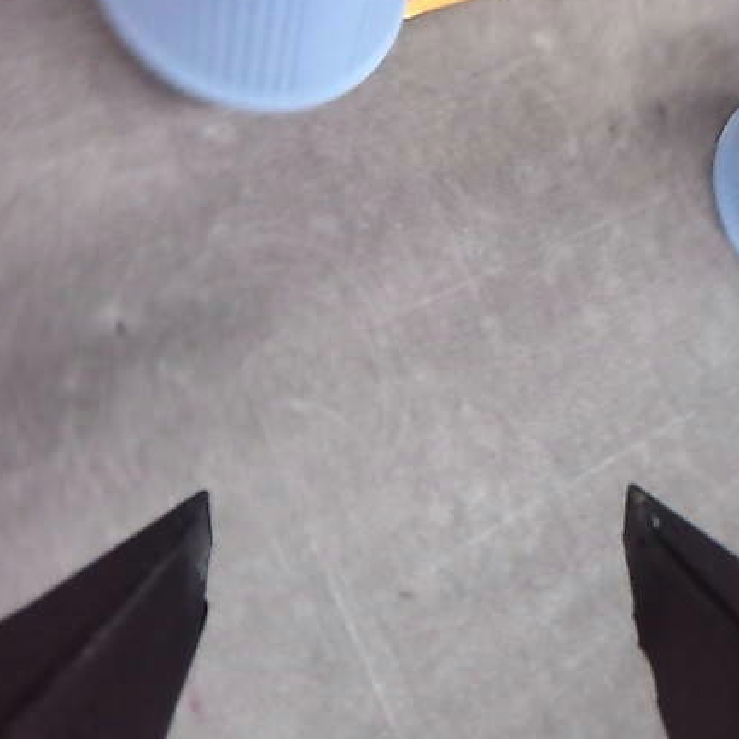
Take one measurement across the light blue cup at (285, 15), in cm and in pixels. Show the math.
Real size ≈ 7.6 cm
Edges: (106, 15), (401, 15)
Apparent size = 401 - 106 = 295 px
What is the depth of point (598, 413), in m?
0.284
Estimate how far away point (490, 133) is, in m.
0.281
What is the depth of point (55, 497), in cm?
21.9
